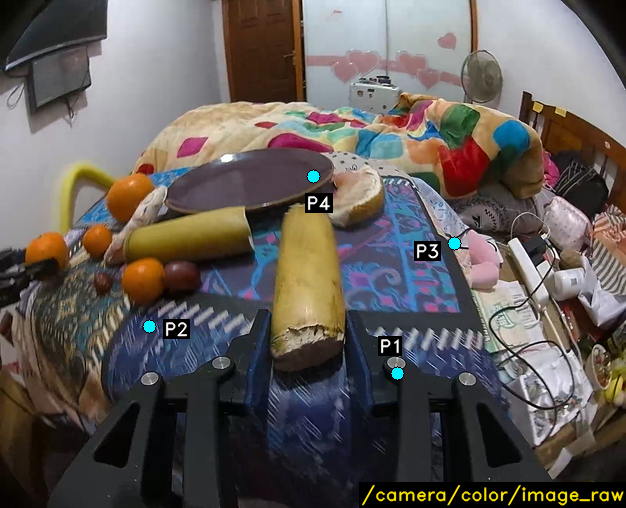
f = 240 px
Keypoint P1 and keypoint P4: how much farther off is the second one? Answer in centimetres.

17.9 centimeters more distance.

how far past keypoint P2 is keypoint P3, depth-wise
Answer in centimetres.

Roughly 27.6 centimeters.

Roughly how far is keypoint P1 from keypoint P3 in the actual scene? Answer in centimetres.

Straight line: 42.5 centimeters.

